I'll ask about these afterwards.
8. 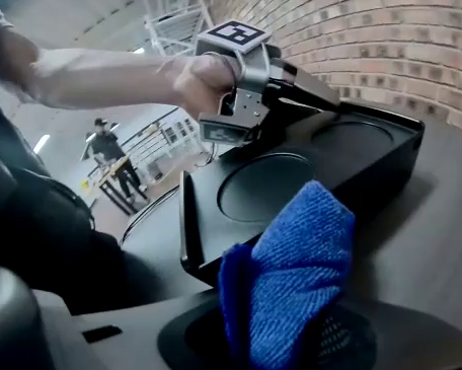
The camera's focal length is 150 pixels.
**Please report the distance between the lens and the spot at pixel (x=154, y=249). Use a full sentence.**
The z-distance from the camera to the spot at pixel (x=154, y=249) is 22.9 centimeters.

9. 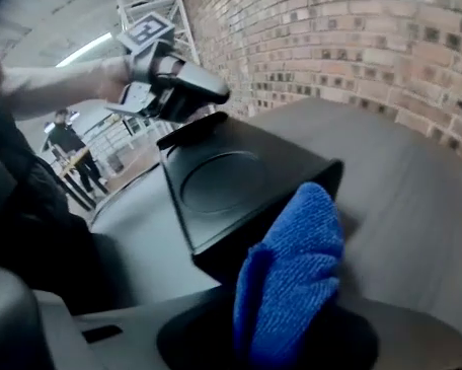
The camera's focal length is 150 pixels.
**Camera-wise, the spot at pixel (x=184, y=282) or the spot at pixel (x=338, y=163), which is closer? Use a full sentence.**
Comparing how far the spot at pixel (x=184, y=282) and the spot at pixel (x=338, y=163) are from the camera, the nearer is the spot at pixel (x=338, y=163).

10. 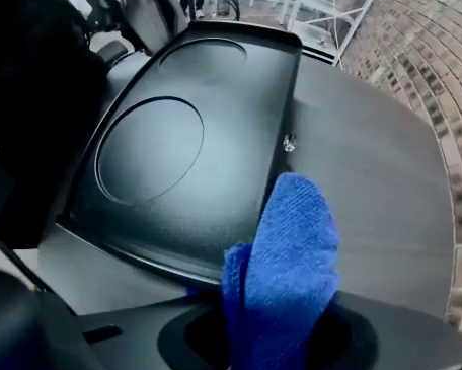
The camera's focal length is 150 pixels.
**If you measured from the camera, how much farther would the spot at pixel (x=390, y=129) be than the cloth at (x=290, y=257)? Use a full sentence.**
The camera's distance to the spot at pixel (x=390, y=129) is greater than its distance to the cloth at (x=290, y=257) by 11.9 centimeters.

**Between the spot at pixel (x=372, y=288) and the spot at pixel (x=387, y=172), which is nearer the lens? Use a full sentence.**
Weighing the spot at pixel (x=387, y=172) against the spot at pixel (x=372, y=288) for camera distance, the nearer is the spot at pixel (x=372, y=288).

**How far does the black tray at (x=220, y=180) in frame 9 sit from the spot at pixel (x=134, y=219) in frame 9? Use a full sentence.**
Going straight from the spot at pixel (x=134, y=219) in frame 9 to the black tray at (x=220, y=180) in frame 9 covers 21.3 centimeters.

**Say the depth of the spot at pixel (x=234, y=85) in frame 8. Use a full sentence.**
The depth of the spot at pixel (x=234, y=85) in frame 8 is 15.6 centimeters.

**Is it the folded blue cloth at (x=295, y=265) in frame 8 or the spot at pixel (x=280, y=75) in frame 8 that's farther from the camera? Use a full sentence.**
For the folded blue cloth at (x=295, y=265) in frame 8 versus the spot at pixel (x=280, y=75) in frame 8, the deeper object is the spot at pixel (x=280, y=75) in frame 8.

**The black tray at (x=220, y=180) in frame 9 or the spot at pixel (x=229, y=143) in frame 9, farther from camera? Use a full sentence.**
Of the black tray at (x=220, y=180) in frame 9 and the spot at pixel (x=229, y=143) in frame 9, the one with the larger depth is the spot at pixel (x=229, y=143) in frame 9.

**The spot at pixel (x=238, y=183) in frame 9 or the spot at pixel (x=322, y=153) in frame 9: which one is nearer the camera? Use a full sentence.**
Of the two, the spot at pixel (x=238, y=183) in frame 9 and the spot at pixel (x=322, y=153) in frame 9, the one nearest the camera is the spot at pixel (x=238, y=183) in frame 9.

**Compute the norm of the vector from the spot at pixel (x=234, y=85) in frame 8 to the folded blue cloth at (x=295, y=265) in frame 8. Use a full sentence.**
The folded blue cloth at (x=295, y=265) in frame 8 lies at a distance from the spot at pixel (x=234, y=85) in frame 8 of about 17.7 centimeters.

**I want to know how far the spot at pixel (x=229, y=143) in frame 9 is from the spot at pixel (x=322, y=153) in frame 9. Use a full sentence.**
Between the spot at pixel (x=229, y=143) in frame 9 and the spot at pixel (x=322, y=153) in frame 9, the distance is 17.7 centimeters.

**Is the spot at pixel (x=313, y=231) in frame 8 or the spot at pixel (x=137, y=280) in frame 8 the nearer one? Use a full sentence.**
Measured from the camera, the closer of the spot at pixel (x=313, y=231) in frame 8 and the spot at pixel (x=137, y=280) in frame 8 is the spot at pixel (x=313, y=231) in frame 8.

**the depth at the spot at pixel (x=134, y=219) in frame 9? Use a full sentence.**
The z-distance from the camera to the spot at pixel (x=134, y=219) in frame 9 is 26.1 centimeters.

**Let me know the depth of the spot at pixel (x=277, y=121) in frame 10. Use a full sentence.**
In camera coordinates, the spot at pixel (x=277, y=121) in frame 10 has a depth of 10.8 centimeters.

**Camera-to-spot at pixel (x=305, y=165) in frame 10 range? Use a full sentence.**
From where the picture was taken, the spot at pixel (x=305, y=165) in frame 10 is about 16.8 centimeters away.

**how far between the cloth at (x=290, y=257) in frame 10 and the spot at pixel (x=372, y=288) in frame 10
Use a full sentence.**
Taking depth into account, the cloth at (x=290, y=257) in frame 10 and the spot at pixel (x=372, y=288) in frame 10 are 17.3 centimeters apart.

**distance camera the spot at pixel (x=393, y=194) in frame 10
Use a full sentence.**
The distance between the lens and the spot at pixel (x=393, y=194) in frame 10 is 14.5 centimeters.

